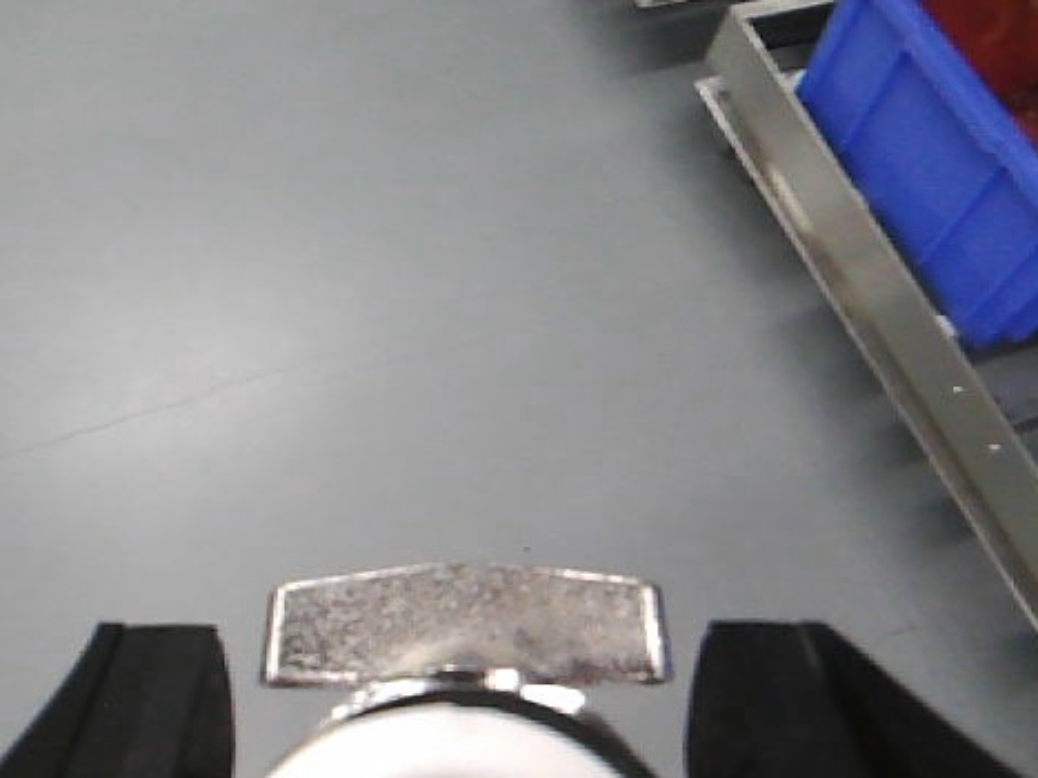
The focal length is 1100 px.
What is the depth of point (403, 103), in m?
1.515
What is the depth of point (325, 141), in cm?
147.4
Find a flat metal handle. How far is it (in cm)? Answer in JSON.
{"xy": [465, 623], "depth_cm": 13.7}
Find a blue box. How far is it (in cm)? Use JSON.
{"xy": [994, 118], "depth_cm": 112.7}
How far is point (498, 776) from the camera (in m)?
0.105
